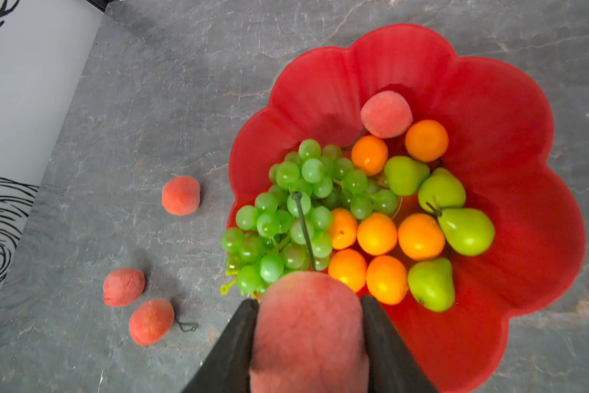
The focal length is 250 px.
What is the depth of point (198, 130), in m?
0.35
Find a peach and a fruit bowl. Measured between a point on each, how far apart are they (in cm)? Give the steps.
Peach: at (309, 347), depth ~ 7.1 cm
Fruit bowl: at (474, 93), depth ~ 18.6 cm
Difference across the image ~ 15.6 cm
Depth difference = 18.6 - 7.1 = 11.5 cm
Straight-line distance = sqrt(difference across the image**2 + depth difference**2) = sqrt(15.6**2 + 11.5**2) = 19.4 cm
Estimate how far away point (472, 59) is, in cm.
18.0
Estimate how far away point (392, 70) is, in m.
0.22
